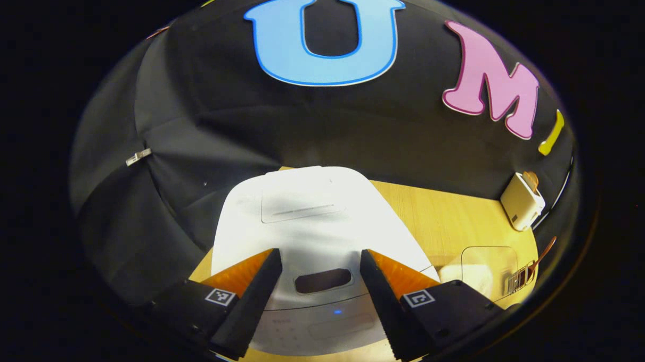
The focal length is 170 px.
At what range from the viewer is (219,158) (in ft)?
1.71

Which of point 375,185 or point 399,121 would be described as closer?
point 399,121

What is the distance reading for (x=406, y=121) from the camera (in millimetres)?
326

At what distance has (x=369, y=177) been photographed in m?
0.53

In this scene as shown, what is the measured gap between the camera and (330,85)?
11.55 inches

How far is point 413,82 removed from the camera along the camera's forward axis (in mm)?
247

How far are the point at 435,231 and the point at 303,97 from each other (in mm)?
512

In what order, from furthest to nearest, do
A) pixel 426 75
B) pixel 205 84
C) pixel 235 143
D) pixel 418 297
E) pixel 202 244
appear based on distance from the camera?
pixel 202 244 > pixel 235 143 > pixel 205 84 > pixel 426 75 > pixel 418 297

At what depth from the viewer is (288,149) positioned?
493mm

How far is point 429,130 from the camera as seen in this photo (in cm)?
32.5

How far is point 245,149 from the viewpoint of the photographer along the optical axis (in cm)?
52.5

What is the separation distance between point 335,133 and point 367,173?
18.4cm

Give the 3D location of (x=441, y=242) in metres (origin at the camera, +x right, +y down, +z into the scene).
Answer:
(0.314, 0.183, 0.343)

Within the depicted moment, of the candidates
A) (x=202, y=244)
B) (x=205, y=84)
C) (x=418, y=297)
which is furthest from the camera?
(x=202, y=244)

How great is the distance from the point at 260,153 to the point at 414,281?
557 millimetres

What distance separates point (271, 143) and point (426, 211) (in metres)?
0.52

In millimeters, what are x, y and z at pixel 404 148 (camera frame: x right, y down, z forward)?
(207, -95, 391)

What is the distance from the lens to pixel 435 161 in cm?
39.5

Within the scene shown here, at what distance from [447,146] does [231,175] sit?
70.3cm

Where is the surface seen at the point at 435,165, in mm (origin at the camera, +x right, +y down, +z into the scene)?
(317, -53, 404)

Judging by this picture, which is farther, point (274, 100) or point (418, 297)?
point (274, 100)

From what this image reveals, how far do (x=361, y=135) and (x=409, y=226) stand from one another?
29.8cm

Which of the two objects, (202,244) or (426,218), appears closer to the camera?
(426,218)
